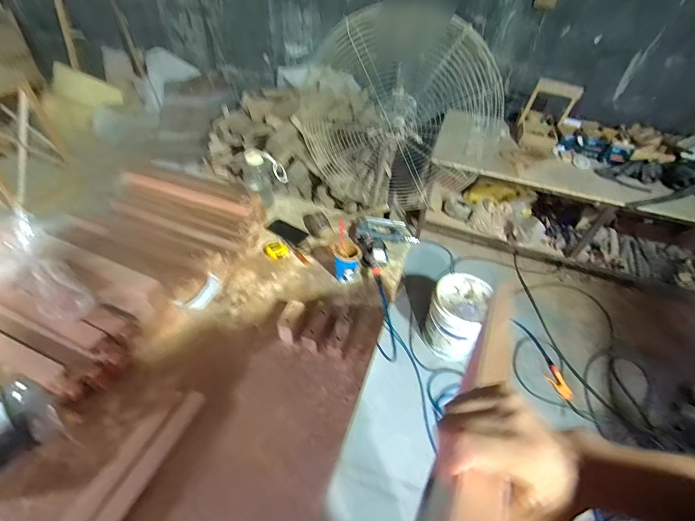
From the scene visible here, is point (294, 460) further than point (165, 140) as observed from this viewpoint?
No

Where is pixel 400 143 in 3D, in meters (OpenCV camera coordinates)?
(0.219, -0.481, 1.372)

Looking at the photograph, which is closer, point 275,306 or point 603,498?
point 603,498

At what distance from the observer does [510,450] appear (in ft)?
0.754

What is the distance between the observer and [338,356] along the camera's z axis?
2.970ft

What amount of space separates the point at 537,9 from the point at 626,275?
1.721 metres

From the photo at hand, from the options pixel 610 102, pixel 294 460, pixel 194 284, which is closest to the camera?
pixel 294 460

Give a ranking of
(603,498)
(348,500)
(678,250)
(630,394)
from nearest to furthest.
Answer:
1. (603,498)
2. (348,500)
3. (630,394)
4. (678,250)

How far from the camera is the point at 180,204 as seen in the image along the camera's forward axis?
47.20 inches

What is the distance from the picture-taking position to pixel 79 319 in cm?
77.2

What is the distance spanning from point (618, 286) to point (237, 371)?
7.350ft

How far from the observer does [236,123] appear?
2004 mm

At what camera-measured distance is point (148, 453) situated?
2.382ft

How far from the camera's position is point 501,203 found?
7.078 ft

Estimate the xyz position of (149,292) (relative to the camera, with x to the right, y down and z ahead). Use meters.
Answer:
(-0.497, 0.081, 0.835)

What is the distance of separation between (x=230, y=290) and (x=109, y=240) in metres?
0.465

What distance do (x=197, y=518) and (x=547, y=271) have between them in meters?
2.244

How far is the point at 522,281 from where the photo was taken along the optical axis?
206.1 cm

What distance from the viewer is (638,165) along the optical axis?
5.735ft

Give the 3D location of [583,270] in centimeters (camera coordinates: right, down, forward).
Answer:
(145.6, 6.4, 205.2)

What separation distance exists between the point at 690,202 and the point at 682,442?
1151 millimetres

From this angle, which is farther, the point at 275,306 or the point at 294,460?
the point at 275,306

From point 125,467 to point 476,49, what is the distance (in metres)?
1.505
